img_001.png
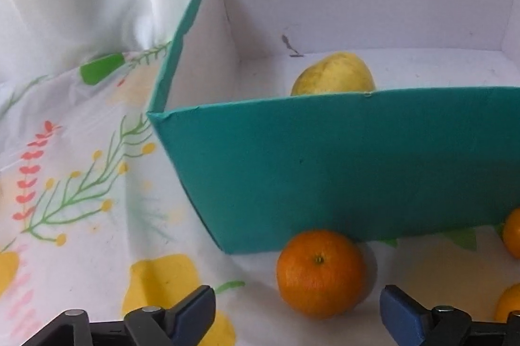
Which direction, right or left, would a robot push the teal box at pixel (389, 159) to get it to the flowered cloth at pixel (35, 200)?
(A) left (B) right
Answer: (A) left
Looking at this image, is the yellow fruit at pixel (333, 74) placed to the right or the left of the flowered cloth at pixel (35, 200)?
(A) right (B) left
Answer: (A) right
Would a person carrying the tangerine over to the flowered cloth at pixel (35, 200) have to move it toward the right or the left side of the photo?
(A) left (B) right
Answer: (A) left
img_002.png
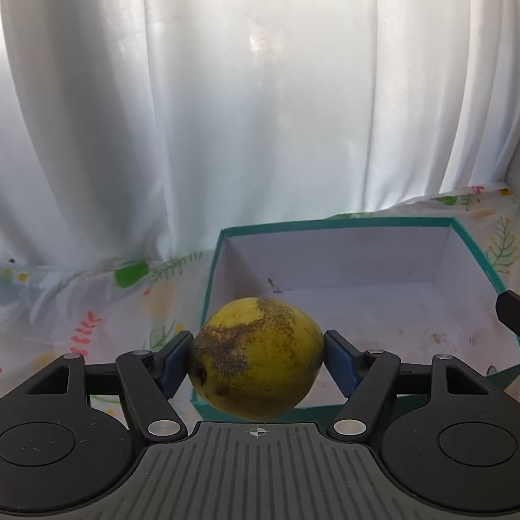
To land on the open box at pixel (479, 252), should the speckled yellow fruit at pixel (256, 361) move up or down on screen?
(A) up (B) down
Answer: (A) up
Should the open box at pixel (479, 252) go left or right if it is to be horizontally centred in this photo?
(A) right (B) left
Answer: (B) left
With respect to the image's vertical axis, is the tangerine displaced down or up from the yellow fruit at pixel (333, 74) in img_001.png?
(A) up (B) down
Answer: (B) down
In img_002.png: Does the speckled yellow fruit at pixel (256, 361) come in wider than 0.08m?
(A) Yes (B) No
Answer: (B) No
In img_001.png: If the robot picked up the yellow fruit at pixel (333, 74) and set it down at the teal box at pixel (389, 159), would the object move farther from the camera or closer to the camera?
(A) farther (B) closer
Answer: (B) closer
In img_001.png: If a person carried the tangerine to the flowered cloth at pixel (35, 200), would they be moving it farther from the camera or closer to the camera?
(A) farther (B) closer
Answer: (A) farther
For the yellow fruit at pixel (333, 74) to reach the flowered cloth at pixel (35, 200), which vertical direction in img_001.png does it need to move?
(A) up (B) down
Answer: (B) down
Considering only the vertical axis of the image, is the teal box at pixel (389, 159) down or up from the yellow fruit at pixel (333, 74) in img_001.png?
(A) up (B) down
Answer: (B) down
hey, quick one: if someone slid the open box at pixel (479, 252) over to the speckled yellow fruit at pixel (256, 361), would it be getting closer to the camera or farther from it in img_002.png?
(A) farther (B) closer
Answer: (B) closer
